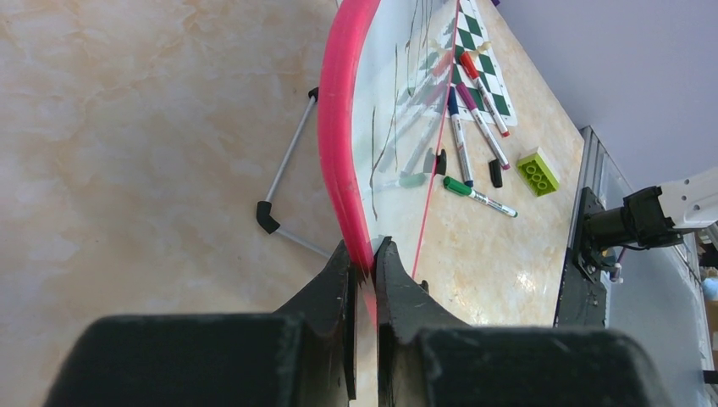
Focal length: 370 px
Input: How far left or right should I steer the arm to line up with the marker located at <462, 89>?
(A) right by 13.7 cm
(B) left by 13.7 cm
Output: (A) right by 13.7 cm
Input: Does the TCP fall short of the marker located at <462, 89> after 76 cm along its heading?
(A) Yes
(B) No
Output: (B) No
